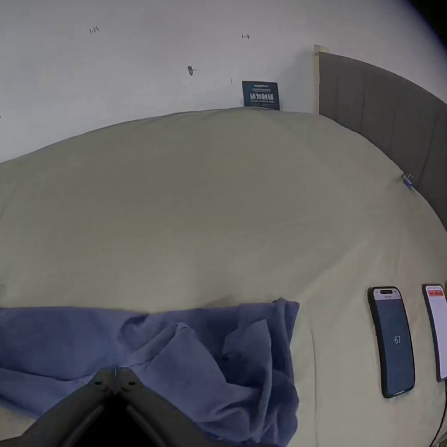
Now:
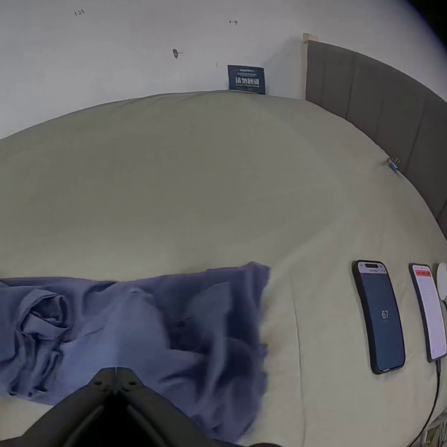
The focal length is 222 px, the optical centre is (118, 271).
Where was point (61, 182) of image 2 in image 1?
[85, 207]
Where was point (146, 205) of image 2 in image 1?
[171, 234]
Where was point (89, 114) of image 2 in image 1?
[108, 134]
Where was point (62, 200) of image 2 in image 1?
[87, 226]
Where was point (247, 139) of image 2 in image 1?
[266, 161]
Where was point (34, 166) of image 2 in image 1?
[56, 188]
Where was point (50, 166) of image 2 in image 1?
[72, 189]
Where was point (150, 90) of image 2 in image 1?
[166, 109]
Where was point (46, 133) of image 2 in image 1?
[65, 152]
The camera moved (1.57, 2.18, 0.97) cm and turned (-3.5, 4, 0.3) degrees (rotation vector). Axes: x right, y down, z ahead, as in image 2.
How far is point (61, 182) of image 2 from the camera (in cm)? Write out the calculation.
Same point in image 1: (85, 207)
Lens distortion: too large to triangulate
Estimated depth ≈ 42.1 cm
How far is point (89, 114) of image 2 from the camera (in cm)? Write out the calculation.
Same point in image 1: (108, 134)
Lens distortion: too large to triangulate
Estimated depth ≈ 71.7 cm
